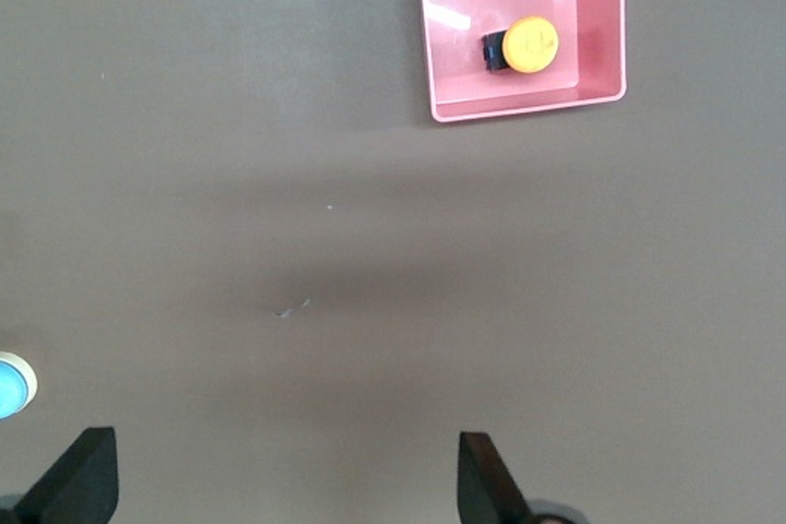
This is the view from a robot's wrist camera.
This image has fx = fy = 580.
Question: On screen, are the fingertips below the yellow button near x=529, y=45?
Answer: yes

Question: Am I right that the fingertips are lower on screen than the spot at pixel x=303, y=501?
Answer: no

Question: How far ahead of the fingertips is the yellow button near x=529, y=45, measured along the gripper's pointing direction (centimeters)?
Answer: 27.0 centimeters

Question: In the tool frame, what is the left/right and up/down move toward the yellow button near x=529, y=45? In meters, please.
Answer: 0.155 meters to the right, then 0.165 meters up

